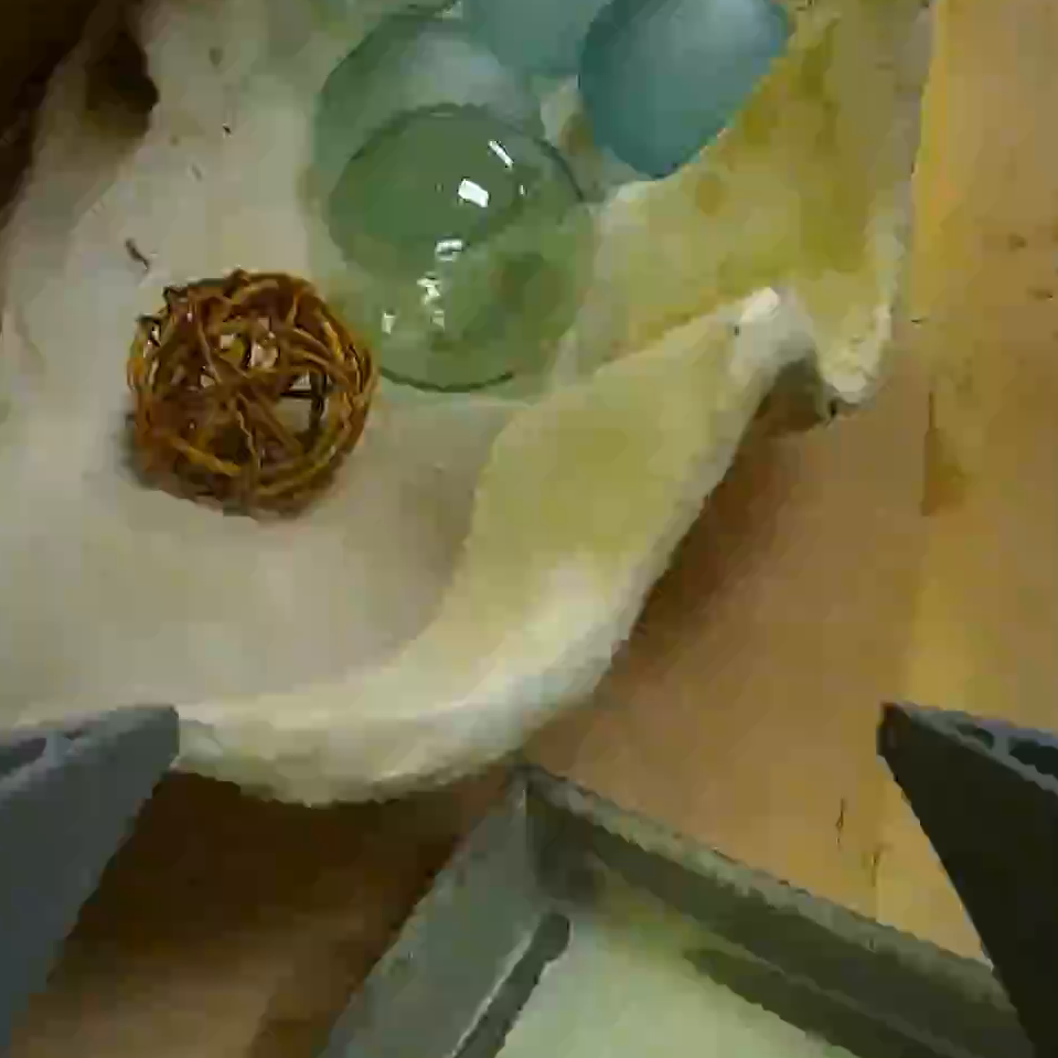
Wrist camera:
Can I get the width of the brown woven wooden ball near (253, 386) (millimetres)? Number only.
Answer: 78
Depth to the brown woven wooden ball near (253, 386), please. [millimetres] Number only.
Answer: 335
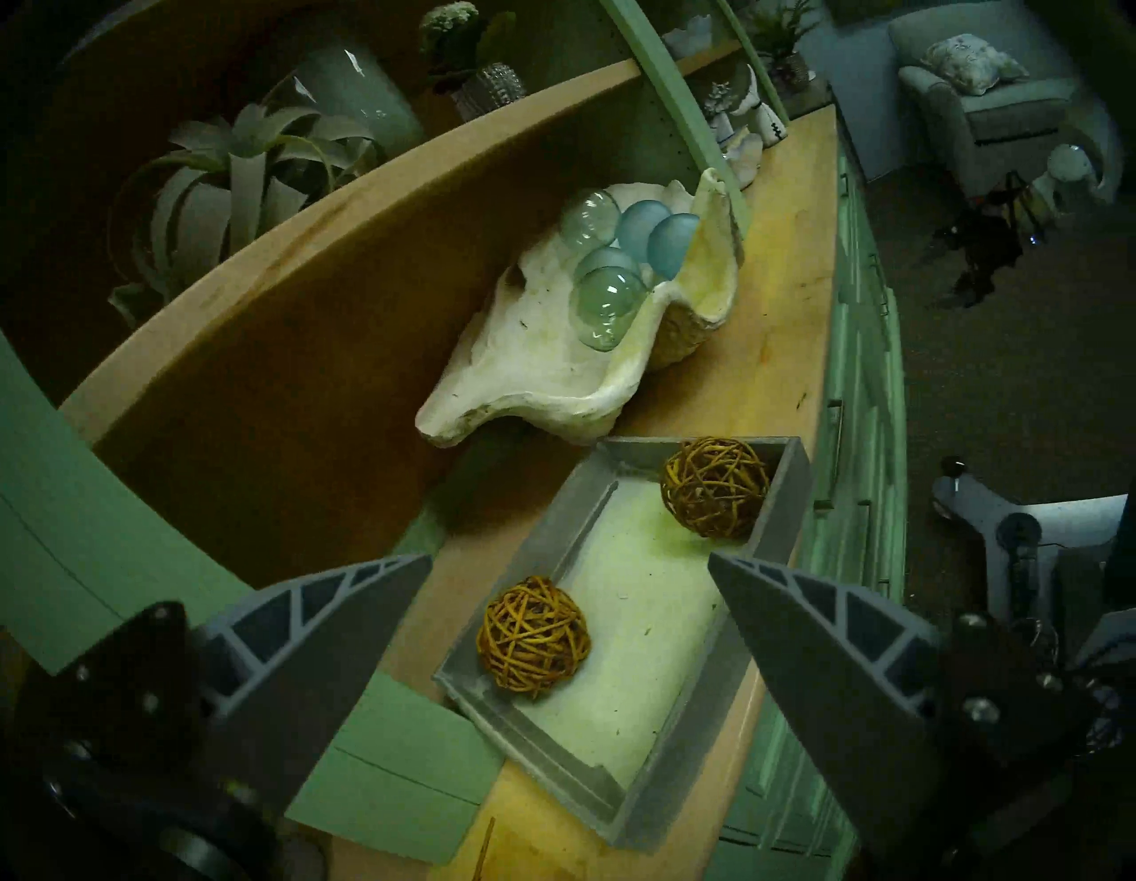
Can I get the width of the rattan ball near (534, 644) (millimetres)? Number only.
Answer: 79
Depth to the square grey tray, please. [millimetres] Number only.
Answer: 187
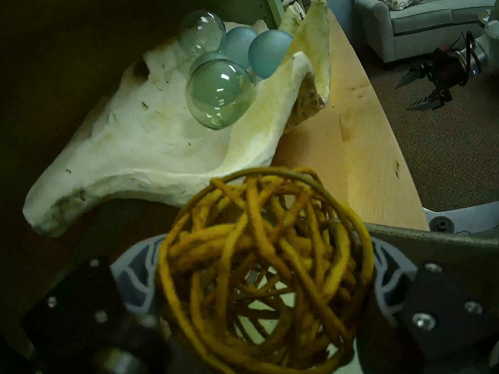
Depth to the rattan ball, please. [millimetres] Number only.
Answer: 77
